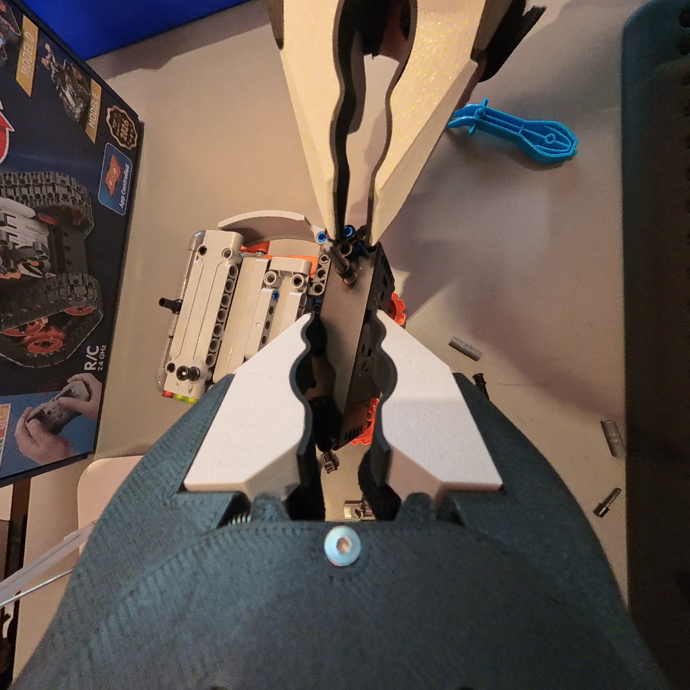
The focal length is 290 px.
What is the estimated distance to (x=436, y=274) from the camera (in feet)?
0.76

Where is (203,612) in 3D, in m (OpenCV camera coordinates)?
(-0.021, 0.039, 0.042)

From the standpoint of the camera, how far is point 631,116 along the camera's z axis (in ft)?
0.68

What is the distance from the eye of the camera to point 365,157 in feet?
0.80

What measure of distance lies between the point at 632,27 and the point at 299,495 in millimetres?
415

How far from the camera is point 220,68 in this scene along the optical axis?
273 millimetres

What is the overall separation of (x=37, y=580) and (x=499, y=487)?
1.391 ft

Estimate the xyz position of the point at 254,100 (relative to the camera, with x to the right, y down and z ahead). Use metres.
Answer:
(-0.083, -0.224, 0.265)

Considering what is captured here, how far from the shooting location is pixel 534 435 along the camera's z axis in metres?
0.21

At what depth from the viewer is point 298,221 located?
0.477 feet

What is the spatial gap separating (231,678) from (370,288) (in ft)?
0.43

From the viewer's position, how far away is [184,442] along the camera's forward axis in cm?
7.2

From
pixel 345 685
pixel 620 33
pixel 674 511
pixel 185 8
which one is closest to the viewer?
pixel 345 685

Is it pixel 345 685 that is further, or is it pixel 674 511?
pixel 674 511

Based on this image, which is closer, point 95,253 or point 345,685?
point 345,685

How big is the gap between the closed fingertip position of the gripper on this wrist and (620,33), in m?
0.31

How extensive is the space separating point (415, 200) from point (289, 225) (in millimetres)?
134

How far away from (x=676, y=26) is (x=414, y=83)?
10.21 inches

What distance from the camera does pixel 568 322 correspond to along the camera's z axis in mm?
213

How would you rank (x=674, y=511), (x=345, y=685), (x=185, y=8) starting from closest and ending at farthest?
(x=345, y=685) → (x=674, y=511) → (x=185, y=8)

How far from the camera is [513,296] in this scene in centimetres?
22.0

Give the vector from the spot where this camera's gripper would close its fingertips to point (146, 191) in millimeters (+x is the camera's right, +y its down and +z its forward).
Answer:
(-191, -131, 126)

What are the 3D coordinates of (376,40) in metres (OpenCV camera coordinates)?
(0.014, -0.133, 0.126)

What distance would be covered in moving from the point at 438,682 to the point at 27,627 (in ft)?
1.44

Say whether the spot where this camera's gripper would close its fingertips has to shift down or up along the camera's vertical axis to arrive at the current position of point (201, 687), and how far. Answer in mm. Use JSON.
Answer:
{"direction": "down", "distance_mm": 58}

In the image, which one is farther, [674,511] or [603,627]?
[674,511]

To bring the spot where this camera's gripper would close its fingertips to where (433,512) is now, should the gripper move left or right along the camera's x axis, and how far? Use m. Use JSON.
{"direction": "right", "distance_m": 0.017}
